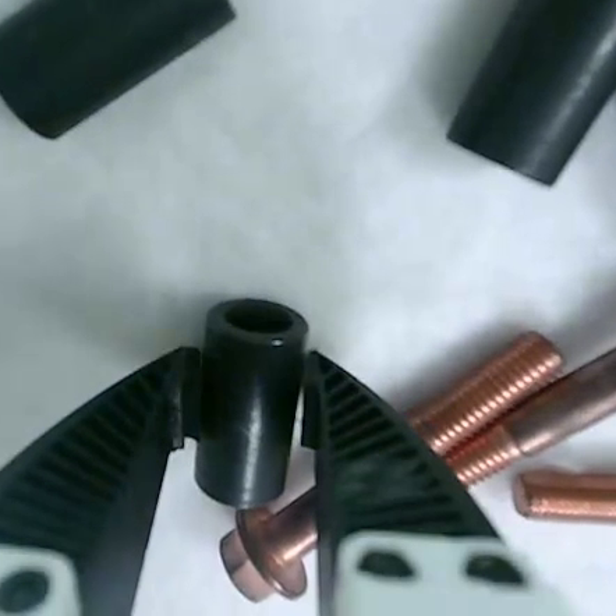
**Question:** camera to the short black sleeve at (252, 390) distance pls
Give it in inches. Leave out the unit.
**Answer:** 4

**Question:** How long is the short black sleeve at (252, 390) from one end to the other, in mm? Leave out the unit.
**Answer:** 37

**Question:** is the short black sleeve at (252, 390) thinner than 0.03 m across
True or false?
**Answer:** true

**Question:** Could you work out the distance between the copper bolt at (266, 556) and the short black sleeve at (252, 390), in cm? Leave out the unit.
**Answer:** 4

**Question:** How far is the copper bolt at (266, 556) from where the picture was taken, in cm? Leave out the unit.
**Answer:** 12

